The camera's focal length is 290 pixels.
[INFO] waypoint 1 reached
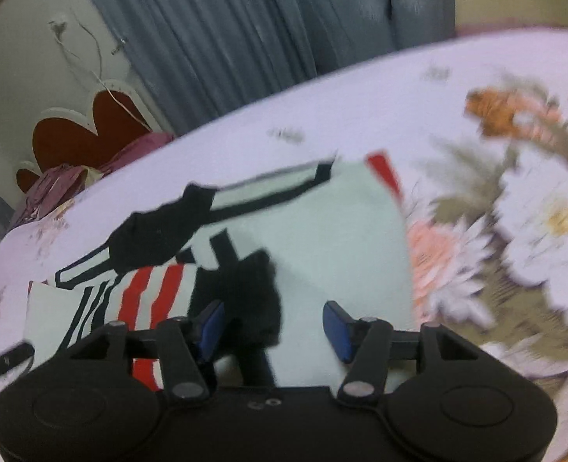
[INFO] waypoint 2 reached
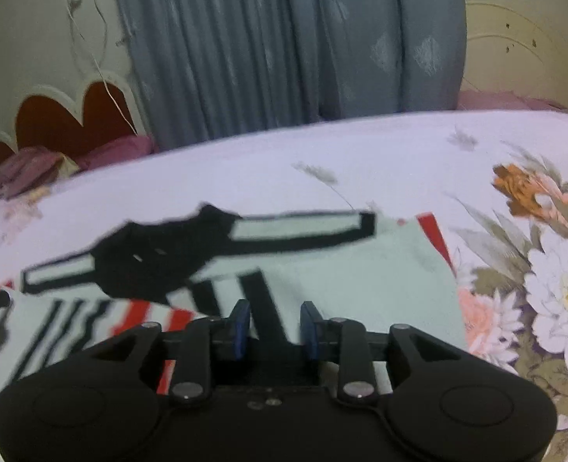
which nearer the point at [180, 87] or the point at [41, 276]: The point at [41, 276].
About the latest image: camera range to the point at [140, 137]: 137.5 cm.
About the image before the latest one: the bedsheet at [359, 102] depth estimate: 32.0 cm.
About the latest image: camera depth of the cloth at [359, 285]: 19.1 cm.
